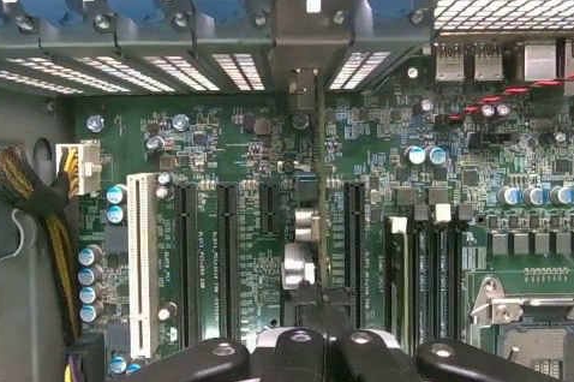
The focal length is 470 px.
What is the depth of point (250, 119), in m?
0.231
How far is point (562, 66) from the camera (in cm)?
20.4
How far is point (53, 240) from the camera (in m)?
0.213
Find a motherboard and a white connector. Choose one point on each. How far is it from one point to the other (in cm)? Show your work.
Motherboard: at (482, 230), depth ≈ 23.2 cm
White connector: at (141, 185), depth ≈ 21.8 cm
Gap across the image ≈ 16.5 cm
Depth gap = 23.2 - 21.8 = 1.4 cm
Total distance = √(gap across the image² + depth gap²) = √(16.5² + 1.4²) = 16.6 cm
